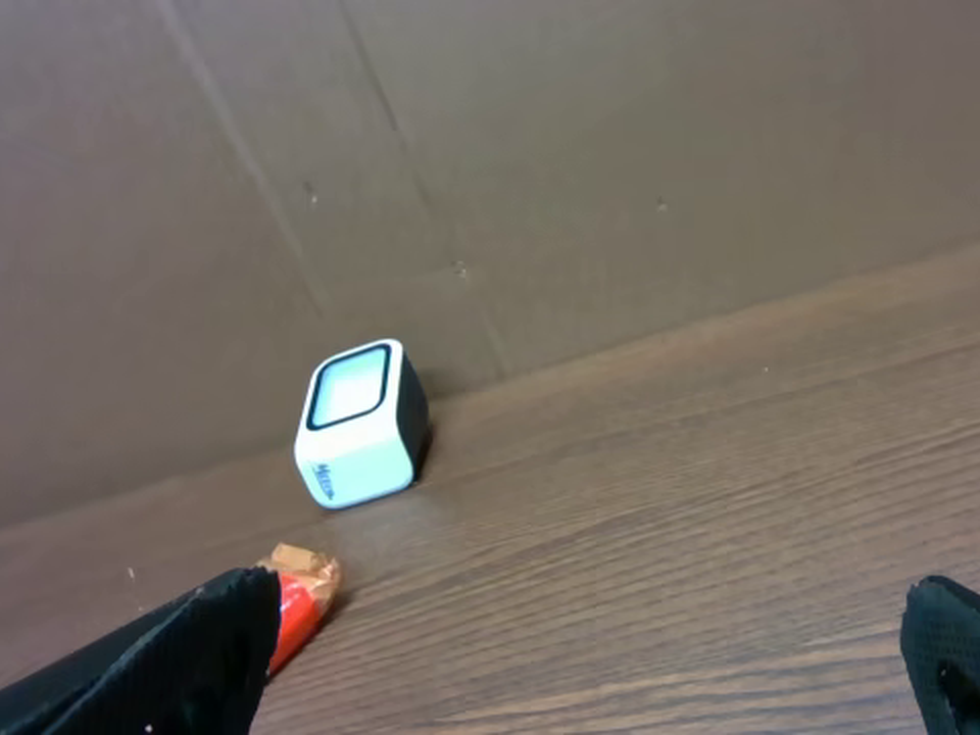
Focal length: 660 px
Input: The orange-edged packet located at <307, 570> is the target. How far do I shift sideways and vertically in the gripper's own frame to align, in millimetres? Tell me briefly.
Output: You'd move 189 millimetres left and 234 millimetres down.
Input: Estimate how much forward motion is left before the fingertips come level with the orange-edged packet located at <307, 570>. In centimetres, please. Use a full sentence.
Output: Along where the gripper points, the separation between its tips and the orange-edged packet located at <307, 570> is 26.7 centimetres.
